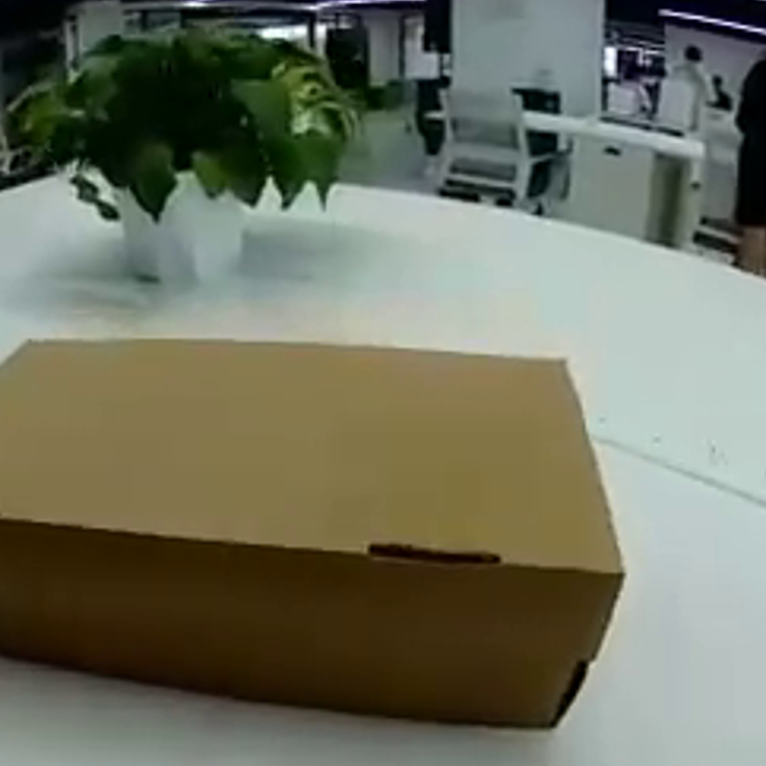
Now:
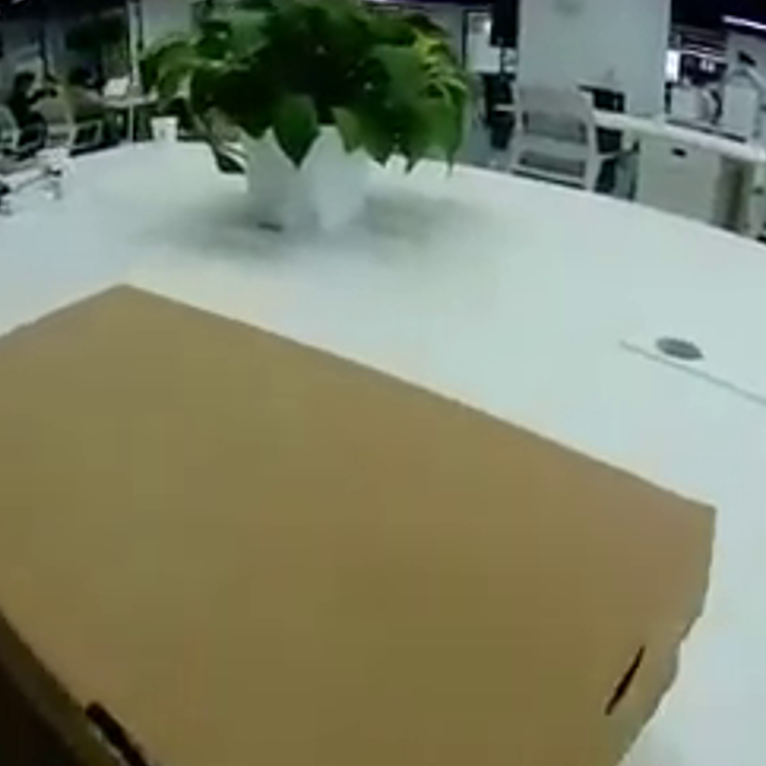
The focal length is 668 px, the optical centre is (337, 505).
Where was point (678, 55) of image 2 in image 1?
[615, 51]
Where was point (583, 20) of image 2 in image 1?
[516, 21]
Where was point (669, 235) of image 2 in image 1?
[579, 253]
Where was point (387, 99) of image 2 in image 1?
[259, 133]
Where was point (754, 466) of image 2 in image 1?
[630, 548]
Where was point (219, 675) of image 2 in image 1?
out of view
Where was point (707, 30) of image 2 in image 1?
[643, 24]
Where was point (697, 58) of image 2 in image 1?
[634, 53]
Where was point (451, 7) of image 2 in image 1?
[385, 14]
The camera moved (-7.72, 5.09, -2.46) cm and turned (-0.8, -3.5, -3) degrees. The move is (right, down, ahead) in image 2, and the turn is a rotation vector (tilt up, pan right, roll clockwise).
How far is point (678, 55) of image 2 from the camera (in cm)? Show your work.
Match in image 1: (615, 51)
Lens distortion: too large to triangulate
Estimated depth ≈ 430.5 cm
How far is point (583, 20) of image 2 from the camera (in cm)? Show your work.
Match in image 1: (516, 21)
Lens distortion: too large to triangulate
Estimated depth ≈ 412.5 cm
